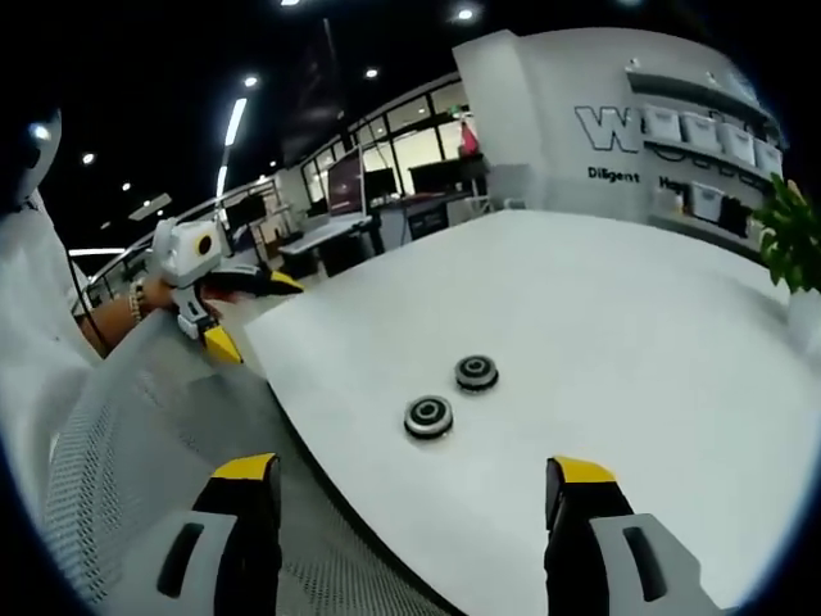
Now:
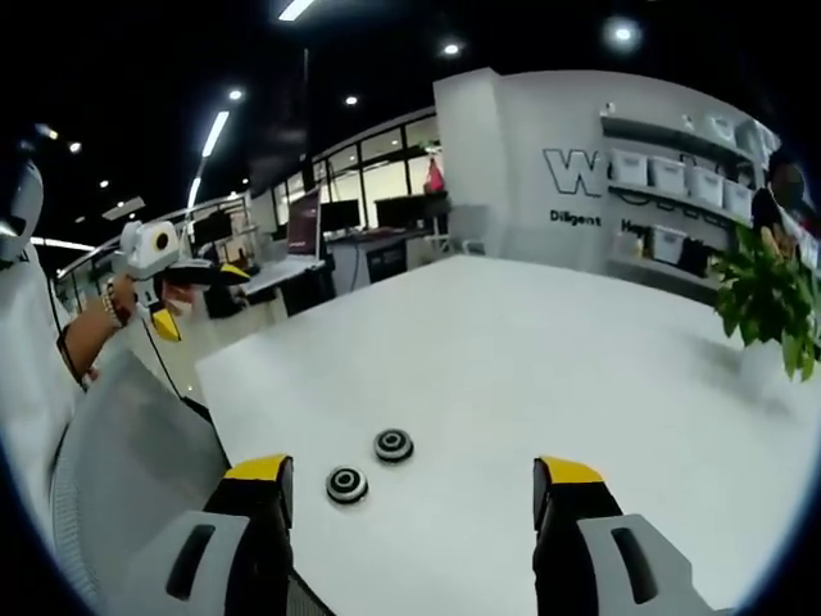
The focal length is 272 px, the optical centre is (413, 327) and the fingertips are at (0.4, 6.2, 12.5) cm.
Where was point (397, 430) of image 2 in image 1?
[479, 356]
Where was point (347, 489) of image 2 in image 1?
[429, 421]
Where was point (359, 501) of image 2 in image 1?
[442, 436]
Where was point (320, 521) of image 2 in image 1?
[396, 462]
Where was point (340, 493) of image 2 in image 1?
[422, 426]
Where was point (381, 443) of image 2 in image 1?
[464, 369]
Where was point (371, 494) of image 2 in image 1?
[454, 427]
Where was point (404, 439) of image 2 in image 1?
[489, 365]
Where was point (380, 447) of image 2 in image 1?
[463, 373]
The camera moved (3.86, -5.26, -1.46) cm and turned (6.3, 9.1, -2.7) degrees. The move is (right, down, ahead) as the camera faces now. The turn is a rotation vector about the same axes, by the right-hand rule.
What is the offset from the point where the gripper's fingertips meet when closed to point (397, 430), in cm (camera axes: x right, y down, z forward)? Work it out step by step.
Same point in image 1: (479, 356)
Lens distortion: too large to triangulate
Depth by eye ≈ 28.9 cm
Right of the camera ≈ -1.9 cm
Down from the camera ≈ 11.6 cm
From the fingertips = (right, down, depth) − fingertips = (-1.9, 11.6, 28.9) − (0.4, 6.2, 12.5) = (-2.3, 5.4, 16.4) cm
Between the fingers? no
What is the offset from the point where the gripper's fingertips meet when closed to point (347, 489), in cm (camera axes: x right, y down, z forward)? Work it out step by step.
Same point in image 1: (429, 421)
Lens distortion: too large to triangulate
Depth by eye ≈ 22.0 cm
Right of the camera ≈ -6.4 cm
Down from the camera ≈ 15.5 cm
From the fingertips = (right, down, depth) − fingertips = (-6.4, 15.5, 22.0) − (0.4, 6.2, 12.5) = (-6.8, 9.3, 9.5) cm
Between the fingers? no
